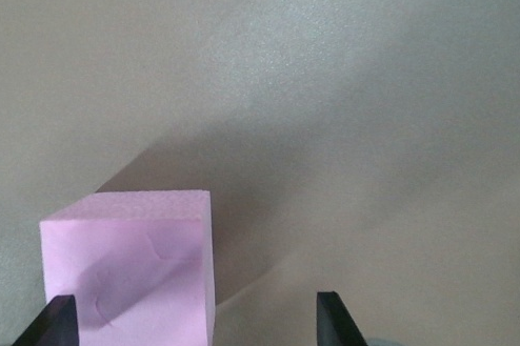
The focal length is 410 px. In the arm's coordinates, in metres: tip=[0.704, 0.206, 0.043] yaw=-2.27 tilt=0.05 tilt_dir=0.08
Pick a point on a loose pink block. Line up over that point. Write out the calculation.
Loose pink block: pixel (131, 291)
Going straight down, the gripper lands at: (198, 298)
Error right in the image ≈ -0.024 m
Error up in the image ≈ 0.007 m
Image right, in the arm's axes = (cos(yaw), sin(yaw)) = (cos(-2.27), sin(-2.27)) = (-0.644, -0.765)
Image up, in the arm's axes = (-sin(yaw), cos(yaw)) = (0.765, -0.644)
Move = error right · image right + error up · image up = -0.024 · (-0.644, -0.765) + 0.007 · (0.765, -0.644) = (0.021, 0.014) m
New position = tip + move = (0.704, 0.206) + (0.021, 0.014) = (0.725, 0.220) m
Length of the move = √(0.021² + 0.014²) = 0.025 m
Lined up to begin with (within 0.02 m)? 0.025 ≥ 0.02, so no
